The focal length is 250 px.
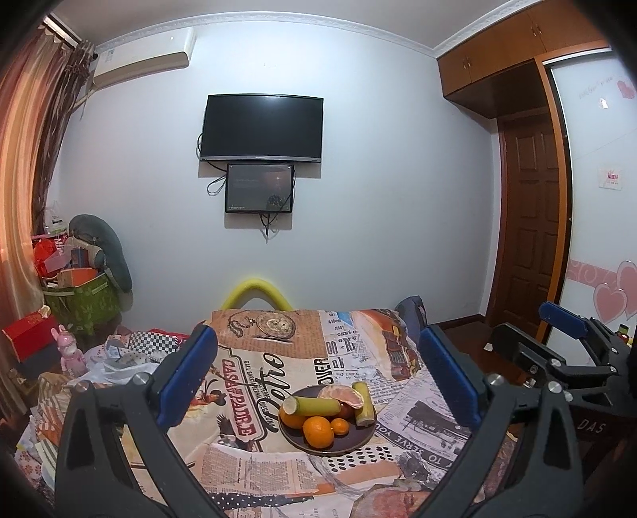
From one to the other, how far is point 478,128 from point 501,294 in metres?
1.558

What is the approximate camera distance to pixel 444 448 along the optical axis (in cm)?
31.0

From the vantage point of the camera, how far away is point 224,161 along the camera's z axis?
128.8cm

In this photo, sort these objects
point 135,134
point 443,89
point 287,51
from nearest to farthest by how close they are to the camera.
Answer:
point 135,134 < point 287,51 < point 443,89

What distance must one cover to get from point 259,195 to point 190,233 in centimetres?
49.2

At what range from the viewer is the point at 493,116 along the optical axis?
1.600m

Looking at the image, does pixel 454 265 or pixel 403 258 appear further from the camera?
pixel 454 265

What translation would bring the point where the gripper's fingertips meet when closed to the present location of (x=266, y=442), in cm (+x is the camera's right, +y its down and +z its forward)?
(-9.6, 30.3, 21.5)

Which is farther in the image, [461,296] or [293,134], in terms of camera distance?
[461,296]

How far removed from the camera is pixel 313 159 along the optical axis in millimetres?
1378

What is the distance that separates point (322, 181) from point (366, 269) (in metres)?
0.652

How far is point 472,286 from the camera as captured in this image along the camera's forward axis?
6.434 ft

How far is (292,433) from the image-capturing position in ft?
1.207

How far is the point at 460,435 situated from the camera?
0.332 m

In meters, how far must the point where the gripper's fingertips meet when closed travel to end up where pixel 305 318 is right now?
0.730

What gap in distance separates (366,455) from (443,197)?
6.020 ft

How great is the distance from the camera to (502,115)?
1503mm

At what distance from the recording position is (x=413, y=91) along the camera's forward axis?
1492 millimetres

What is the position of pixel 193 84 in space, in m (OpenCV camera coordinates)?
(-0.830, -1.135, 1.158)

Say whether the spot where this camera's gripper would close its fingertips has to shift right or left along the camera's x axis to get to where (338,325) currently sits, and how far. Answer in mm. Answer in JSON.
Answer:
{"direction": "right", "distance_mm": 65}

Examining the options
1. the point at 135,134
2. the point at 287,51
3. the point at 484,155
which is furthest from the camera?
the point at 484,155

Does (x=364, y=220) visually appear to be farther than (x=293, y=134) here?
Yes

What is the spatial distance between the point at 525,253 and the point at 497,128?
3.905ft

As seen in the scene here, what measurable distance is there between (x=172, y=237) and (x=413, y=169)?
1691mm

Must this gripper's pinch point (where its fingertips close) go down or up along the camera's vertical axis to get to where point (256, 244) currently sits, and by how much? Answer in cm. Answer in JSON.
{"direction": "up", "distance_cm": 10.8}

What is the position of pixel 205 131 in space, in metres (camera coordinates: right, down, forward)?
(-0.670, -0.737, 1.195)

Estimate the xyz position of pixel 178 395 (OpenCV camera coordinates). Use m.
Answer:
(-0.051, 0.050, 0.067)
